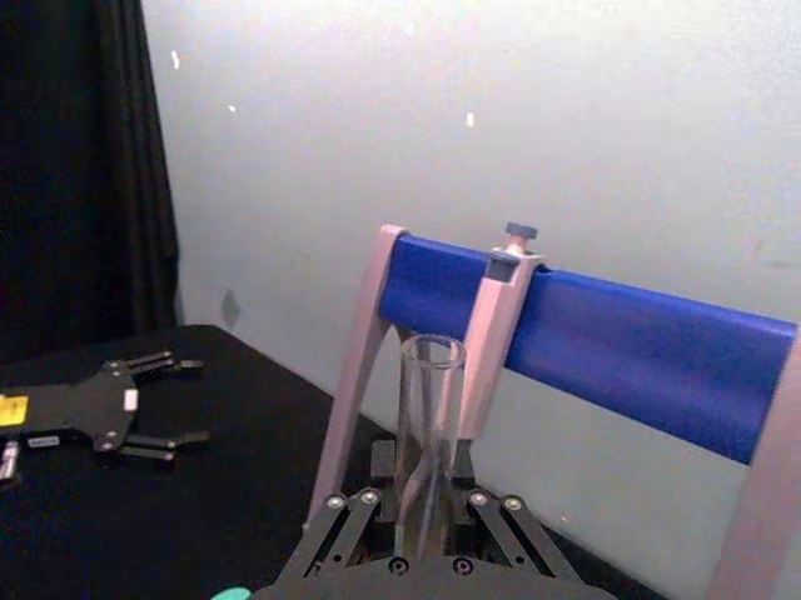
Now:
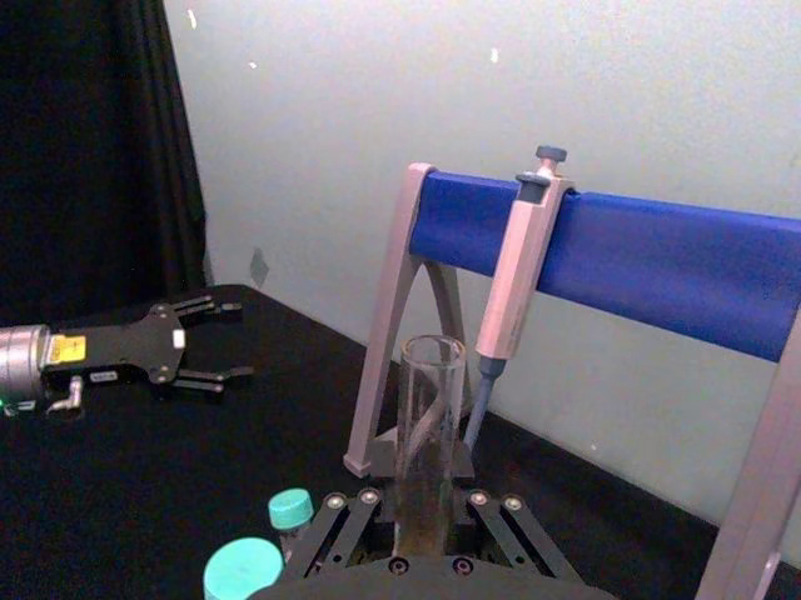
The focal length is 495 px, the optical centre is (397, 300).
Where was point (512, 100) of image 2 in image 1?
[487, 164]
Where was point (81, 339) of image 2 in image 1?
[23, 400]
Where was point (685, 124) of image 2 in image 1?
[656, 201]
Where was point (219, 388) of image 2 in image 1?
[170, 455]
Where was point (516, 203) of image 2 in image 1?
[484, 279]
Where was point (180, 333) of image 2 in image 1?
[133, 393]
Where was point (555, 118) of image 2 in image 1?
[529, 185]
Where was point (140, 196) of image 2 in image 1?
[112, 232]
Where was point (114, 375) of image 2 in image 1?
[56, 440]
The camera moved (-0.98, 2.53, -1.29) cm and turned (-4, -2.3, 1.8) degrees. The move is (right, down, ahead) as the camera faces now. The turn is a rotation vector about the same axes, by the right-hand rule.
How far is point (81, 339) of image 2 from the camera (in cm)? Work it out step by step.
In image 1: (23, 400)
Lens distortion: small
Without the rotation = (23, 400) rotated by (4, 2.3, -1.8) degrees = (60, 373)
Parallax in y = 373 - 339 = 34 px
Pixels from centre = 373 - 300 = 73 px
Depth = (focal length × move down - pixels from centre × move ahead) / parallax = (495 × 2.53 - 73 × (-1.29)) / 34 = (1252.35 - (-94.17)) / 34 = 1346.52 / 34 = 39.6 cm
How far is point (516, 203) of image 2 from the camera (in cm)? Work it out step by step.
In image 1: (484, 279)
Lens distortion: small
Without the rotation = (484, 279) rotated by (4, 2.3, -1.8) degrees = (504, 241)
Parallax in y = 241 - 203 = 38 px
Pixels from centre = 241 - 300 = -59 px
Depth = (focal length × move down - pixels from centre × move ahead) / parallax = (495 × 2.53 - (-59) × (-1.29)) / 38 = (1252.35 - 76.11) / 38 = 1176.24 / 38 = 31.0 cm
